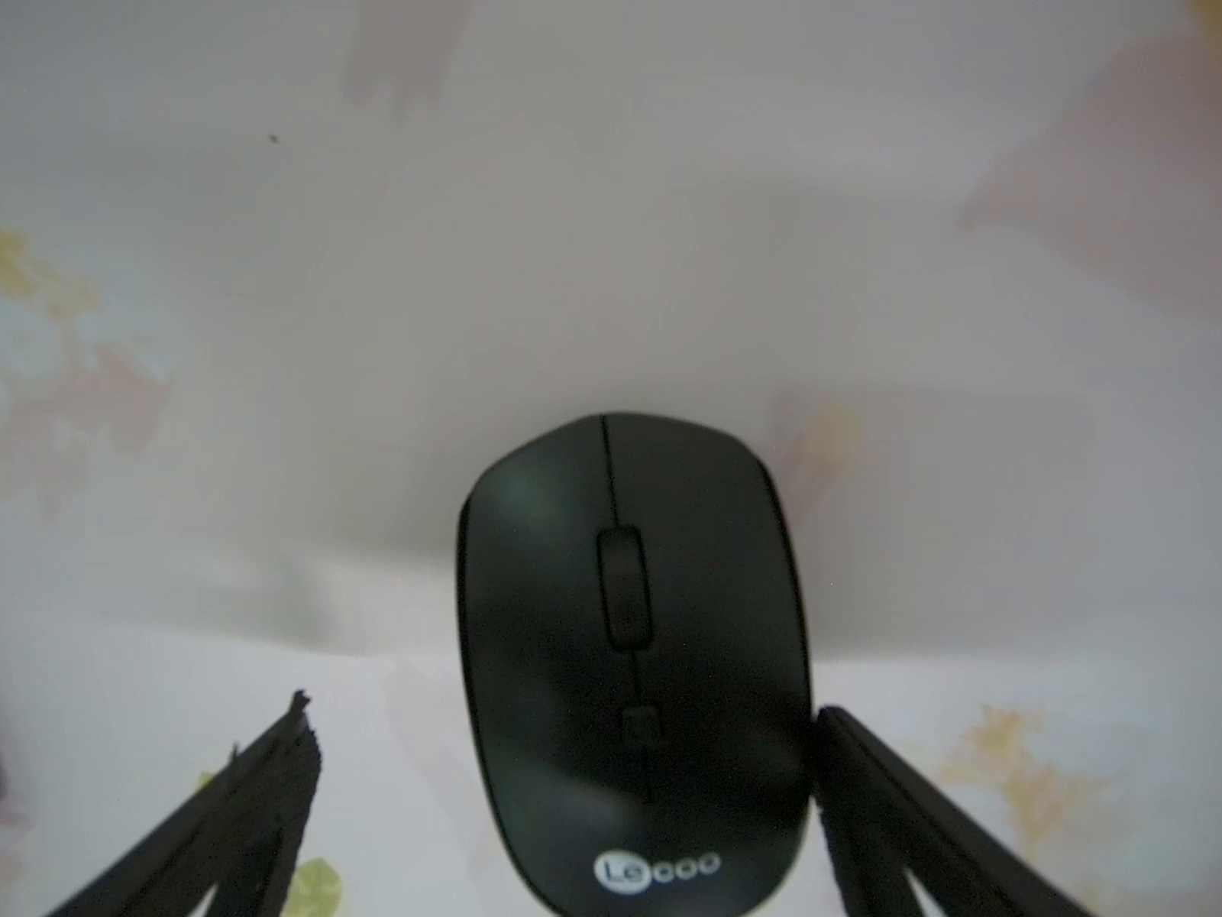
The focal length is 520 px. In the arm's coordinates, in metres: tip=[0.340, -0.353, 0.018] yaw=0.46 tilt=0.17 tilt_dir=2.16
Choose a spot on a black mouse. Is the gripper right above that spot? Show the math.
Black mouse: at (703, 778)
Spot straight below the gripper: (564, 737)
Gap right in the image ≈ 0.021 m
Gap up in the image ≈ 0.007 m, ignoring height (the point only appears below the landing spot because of the viewpoint)
Image right, in the arm's axes = (cos(yaw), sin(yaw)) = (cos(0.46), sin(0.46)) = (0.896, 0.444)
Image up, in the arm's axes = (-sin(yaw), cos(yaw)) = (-0.444, 0.896)
Move = gap right · image right + gap up · image up = 0.021 · (0.896, 0.444) + 0.007 · (-0.444, 0.896) = (0.016, 0.016) m
New position = tip + move = (0.340, -0.353) + (0.016, 0.016) = (0.356, -0.337) m
Length of the move = √(0.016² + 0.016²) = 0.023 m
Lined up (within 0.02 m)? 0.023 ≥ 0.02, so no
